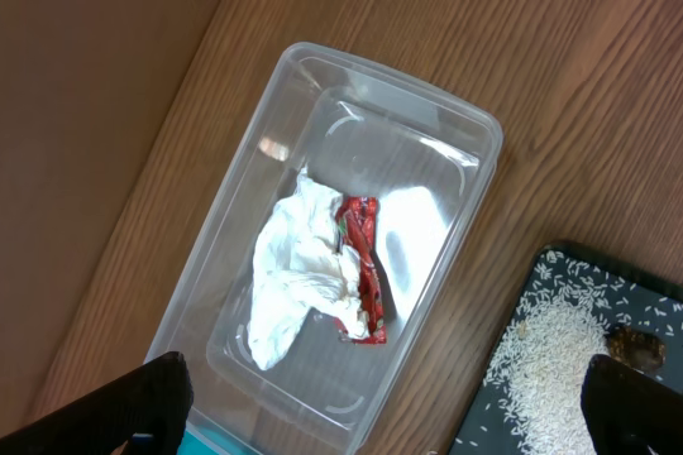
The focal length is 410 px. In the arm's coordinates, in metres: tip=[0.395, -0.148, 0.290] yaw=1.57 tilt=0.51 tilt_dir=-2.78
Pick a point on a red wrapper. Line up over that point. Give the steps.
Red wrapper: pixel (356, 216)
Spot straight below the gripper: (447, 277)
Error right in the image ≈ -0.085 m
Error up in the image ≈ 0.056 m
Image right, in the arm's axes = (cos(yaw), sin(yaw)) = (cos(1.57), sin(1.57)) = (0.001, 1.000)
Image up, in the arm's axes = (-sin(yaw), cos(yaw)) = (-1.000, 0.001)
Move = error right · image right + error up · image up = -0.085 · (0.001, 1.000) + 0.056 · (-1.000, 0.001) = (-0.056, -0.085) m
New position = tip + move = (0.395, -0.148) + (-0.056, -0.085) = (0.339, -0.233) m
Distance to move = √((-0.056)² + (-0.085)²) = 0.102 m
Lined up to begin with (within 0.02 m)? 0.102 ≥ 0.02, so no
